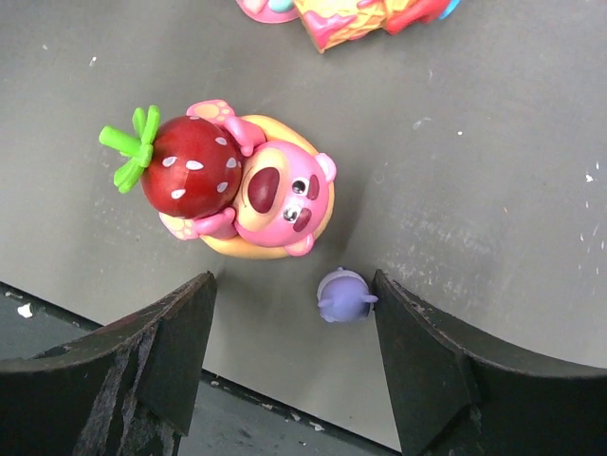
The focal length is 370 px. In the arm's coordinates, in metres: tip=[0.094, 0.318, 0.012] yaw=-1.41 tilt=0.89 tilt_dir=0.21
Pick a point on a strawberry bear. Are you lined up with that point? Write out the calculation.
Strawberry bear: at (251, 190)
Where the gripper would land if lowered vertically: (295, 280)
Gap right in the picture ≈ -0.011 m
Gap up in the picture ≈ 0.032 m
Picture right, in the arm's axes = (cos(yaw), sin(yaw)) = (cos(-1.41), sin(-1.41)) = (0.160, -0.987)
Picture up, in the arm's axes = (-sin(yaw), cos(yaw)) = (0.987, 0.160)
Move = gap right × picture right + gap up × picture up = -0.011 × (0.160, -0.987) + 0.032 × (0.987, 0.160) = (0.030, 0.016) m
Target = tip + move = (0.094, 0.318) + (0.030, 0.016) = (0.124, 0.334) m
Distance to move = √(0.030² + 0.016²) = 0.034 m
Lined up (within 0.02 m)? 0.034 ≥ 0.02, so no
